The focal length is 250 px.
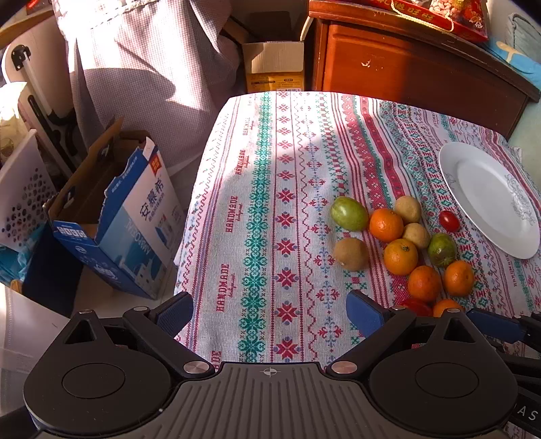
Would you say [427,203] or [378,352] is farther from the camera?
[427,203]

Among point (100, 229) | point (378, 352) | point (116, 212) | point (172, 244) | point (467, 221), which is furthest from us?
point (172, 244)

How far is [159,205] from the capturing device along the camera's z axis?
489 mm

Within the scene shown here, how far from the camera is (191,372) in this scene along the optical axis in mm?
58

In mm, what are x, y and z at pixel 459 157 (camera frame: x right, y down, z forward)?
(277, -112, 284)

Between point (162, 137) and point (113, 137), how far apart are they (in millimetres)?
108

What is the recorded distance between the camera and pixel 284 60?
0.427 meters

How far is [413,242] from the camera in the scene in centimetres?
19.8

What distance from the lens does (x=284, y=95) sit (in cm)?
34.3

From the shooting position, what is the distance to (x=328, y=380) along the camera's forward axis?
5.5 cm

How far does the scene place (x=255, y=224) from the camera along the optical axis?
226 millimetres

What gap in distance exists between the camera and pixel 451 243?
7.36 inches

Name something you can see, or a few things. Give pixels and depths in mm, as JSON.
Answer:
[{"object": "blue carton", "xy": [135, 216], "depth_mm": 412}]

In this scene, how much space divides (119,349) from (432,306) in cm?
21.9

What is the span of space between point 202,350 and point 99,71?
1.626 feet

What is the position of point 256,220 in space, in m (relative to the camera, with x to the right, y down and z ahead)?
(-0.014, -0.012, 0.228)

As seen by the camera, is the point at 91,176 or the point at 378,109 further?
the point at 91,176

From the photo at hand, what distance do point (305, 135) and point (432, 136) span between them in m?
0.212
